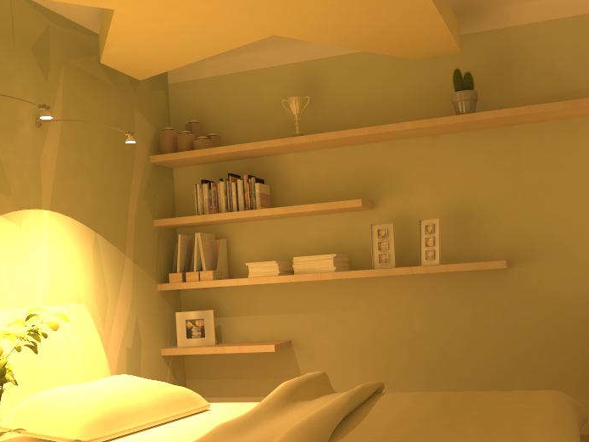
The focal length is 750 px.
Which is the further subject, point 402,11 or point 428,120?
point 428,120

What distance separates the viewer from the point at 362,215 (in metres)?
4.55

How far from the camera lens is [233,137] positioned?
4853 mm

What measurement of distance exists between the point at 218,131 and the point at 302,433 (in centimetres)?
293

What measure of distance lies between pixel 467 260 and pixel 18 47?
2.64 meters

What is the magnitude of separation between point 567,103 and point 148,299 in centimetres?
260

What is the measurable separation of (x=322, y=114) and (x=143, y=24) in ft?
4.90

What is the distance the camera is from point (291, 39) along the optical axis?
4605 mm

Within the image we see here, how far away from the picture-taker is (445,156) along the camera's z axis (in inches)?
173

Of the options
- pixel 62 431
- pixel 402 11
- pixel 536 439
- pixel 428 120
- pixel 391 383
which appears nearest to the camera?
pixel 536 439

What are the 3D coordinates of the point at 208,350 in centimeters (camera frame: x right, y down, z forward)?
(-52, 78, 450)

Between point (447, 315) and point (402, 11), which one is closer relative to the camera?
point (402, 11)

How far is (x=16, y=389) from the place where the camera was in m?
3.08

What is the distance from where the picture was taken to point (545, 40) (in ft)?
14.0

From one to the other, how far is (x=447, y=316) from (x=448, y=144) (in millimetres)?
1000

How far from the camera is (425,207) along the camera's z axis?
4.43m

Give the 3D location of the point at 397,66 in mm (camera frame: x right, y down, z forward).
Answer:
(616, -917, 4527)

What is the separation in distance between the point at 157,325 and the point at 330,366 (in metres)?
1.09

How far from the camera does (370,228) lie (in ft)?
14.3

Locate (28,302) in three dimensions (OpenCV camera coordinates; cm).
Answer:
(-124, 38, 349)

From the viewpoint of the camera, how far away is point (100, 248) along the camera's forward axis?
13.4 ft

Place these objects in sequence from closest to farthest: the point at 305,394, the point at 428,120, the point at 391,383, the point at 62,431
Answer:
the point at 62,431
the point at 305,394
the point at 428,120
the point at 391,383
